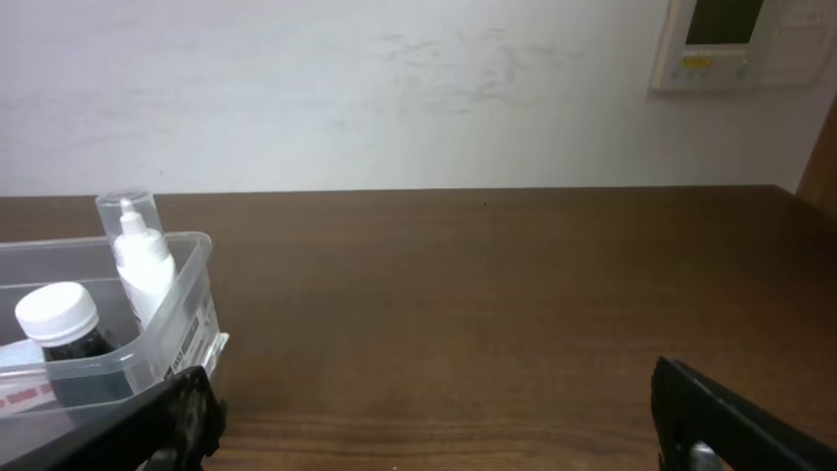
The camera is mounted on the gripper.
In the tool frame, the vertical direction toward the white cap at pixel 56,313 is down.
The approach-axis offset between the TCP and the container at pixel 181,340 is 13.7cm.
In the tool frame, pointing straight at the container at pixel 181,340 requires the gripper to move down.
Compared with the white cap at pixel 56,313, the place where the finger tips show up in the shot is lower.
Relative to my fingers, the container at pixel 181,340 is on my left.
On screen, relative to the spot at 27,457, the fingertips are higher.
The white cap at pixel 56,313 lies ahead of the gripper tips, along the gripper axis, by 10.5cm.
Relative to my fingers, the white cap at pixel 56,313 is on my left.
